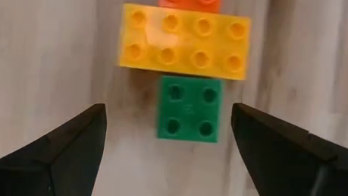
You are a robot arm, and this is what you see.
What's the straight-line gap from fingertip to the long yellow brick near column 185, row 40? Reply in plain English.
roughly 1.4 inches
